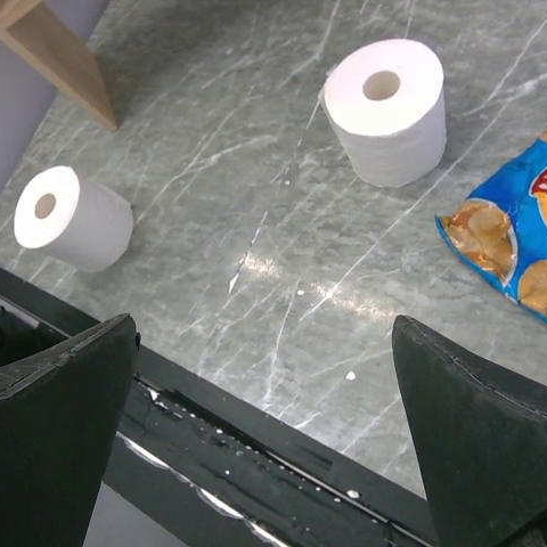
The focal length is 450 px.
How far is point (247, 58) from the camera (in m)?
0.645
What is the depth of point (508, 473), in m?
0.073
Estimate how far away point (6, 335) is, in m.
0.546
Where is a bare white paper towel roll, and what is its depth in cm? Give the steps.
Position in the image: (382, 97)
Endpoints: (363, 48), (425, 173)
Size in pixels = √((425 − 363)² + (173 − 48)²) = 140 px
Real size ≈ 14.2 cm
Depth = focal length × real size ÷ size in pixels = 450 × 14.2 ÷ 140 = 45.6 cm
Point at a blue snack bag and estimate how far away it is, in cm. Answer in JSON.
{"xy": [545, 228], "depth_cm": 40.2}
